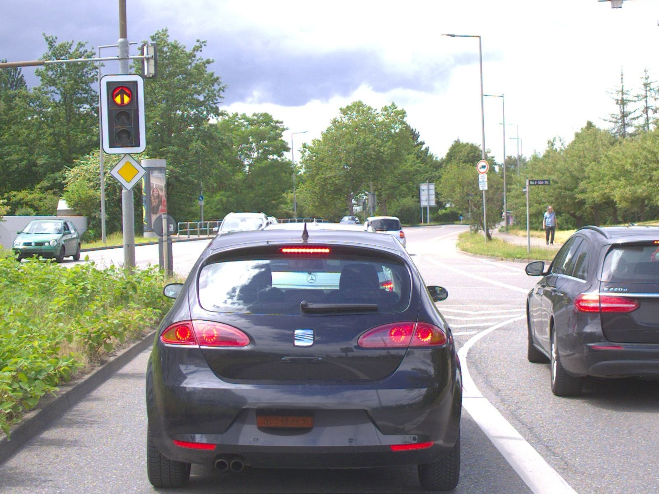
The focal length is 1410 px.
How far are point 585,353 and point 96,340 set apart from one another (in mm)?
4744

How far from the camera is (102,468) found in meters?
8.65

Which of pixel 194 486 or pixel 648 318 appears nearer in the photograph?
pixel 194 486

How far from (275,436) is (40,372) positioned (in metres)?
3.24

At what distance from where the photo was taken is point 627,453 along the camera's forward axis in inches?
369

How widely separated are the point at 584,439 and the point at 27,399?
3.91 meters

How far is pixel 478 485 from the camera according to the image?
821cm

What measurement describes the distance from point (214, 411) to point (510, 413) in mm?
4558

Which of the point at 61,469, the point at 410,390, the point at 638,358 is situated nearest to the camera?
the point at 410,390

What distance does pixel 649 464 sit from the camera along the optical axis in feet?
29.4

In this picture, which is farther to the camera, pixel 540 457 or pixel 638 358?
pixel 638 358

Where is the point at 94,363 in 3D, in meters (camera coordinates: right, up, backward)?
(-2.12, -1.04, -12.69)

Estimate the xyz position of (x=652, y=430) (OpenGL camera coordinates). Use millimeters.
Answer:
(2348, -1329, -10290)

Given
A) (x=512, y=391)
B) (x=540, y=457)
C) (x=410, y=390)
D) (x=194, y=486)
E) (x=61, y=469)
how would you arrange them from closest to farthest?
1. (x=410, y=390)
2. (x=194, y=486)
3. (x=61, y=469)
4. (x=540, y=457)
5. (x=512, y=391)

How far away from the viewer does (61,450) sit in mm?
9239

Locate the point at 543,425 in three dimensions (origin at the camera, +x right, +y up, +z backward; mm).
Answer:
(1596, -1326, -10577)

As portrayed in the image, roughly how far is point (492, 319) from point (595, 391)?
10026mm

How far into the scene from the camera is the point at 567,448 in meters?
9.59

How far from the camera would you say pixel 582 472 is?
870 cm

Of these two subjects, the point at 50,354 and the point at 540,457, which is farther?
the point at 50,354

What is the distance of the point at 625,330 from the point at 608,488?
2983mm

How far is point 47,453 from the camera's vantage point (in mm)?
9189

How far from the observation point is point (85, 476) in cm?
836
